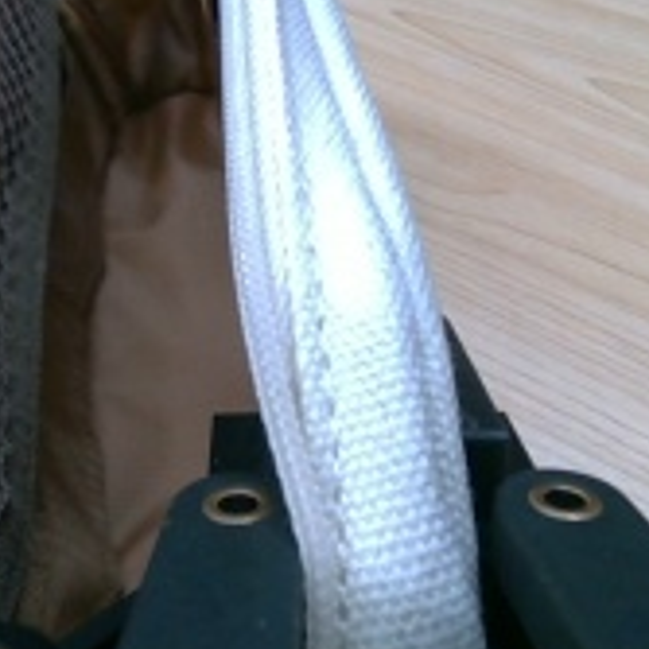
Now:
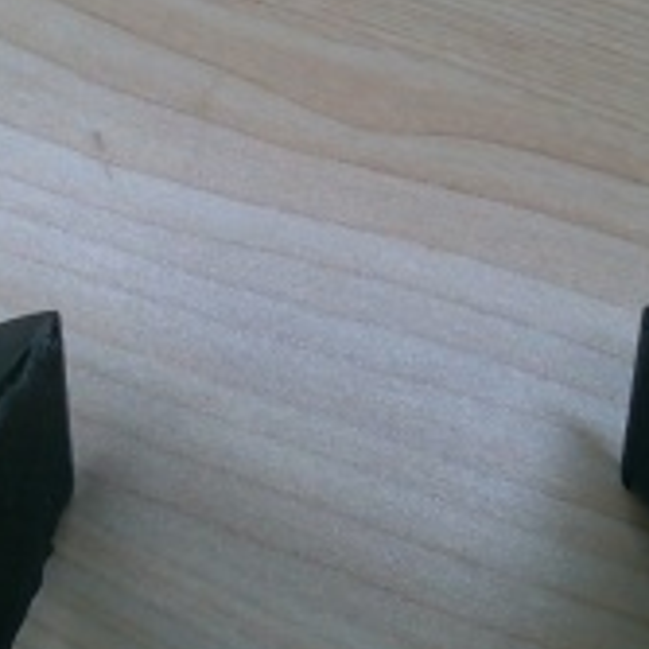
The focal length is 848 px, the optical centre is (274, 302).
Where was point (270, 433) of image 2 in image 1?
out of view
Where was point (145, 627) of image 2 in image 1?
out of view
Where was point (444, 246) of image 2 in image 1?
out of view
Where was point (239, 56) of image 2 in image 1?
out of view
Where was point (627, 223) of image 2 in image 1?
out of view
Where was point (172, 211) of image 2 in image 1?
out of view
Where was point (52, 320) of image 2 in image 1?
on the gripper
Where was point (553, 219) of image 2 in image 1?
out of view
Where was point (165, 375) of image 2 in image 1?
out of view
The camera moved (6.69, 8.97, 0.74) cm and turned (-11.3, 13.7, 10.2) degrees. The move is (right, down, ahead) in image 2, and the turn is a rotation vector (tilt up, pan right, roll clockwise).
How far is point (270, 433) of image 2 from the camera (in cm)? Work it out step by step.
Same point in image 1: out of view, so can't triangulate
Depth by eye ≈ 11.3 cm
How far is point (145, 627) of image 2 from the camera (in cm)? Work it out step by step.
Same point in image 1: out of view, so can't triangulate
Depth by eye ≈ 10.1 cm
